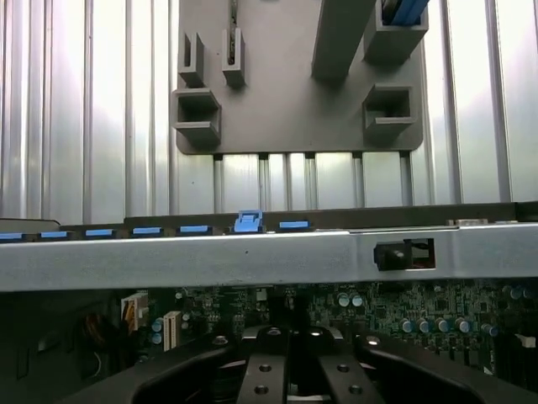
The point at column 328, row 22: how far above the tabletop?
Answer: 6.9 cm
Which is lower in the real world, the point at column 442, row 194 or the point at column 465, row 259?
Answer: the point at column 442, row 194
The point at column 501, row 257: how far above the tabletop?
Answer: 17.4 cm
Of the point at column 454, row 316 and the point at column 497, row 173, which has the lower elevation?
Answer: the point at column 497, row 173
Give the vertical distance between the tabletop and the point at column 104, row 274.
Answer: 17.4 cm
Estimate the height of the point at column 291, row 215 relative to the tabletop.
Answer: 2.1 cm
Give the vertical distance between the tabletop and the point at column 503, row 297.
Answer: 2.0 cm
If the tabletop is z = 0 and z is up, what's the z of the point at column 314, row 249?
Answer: 17.4 cm
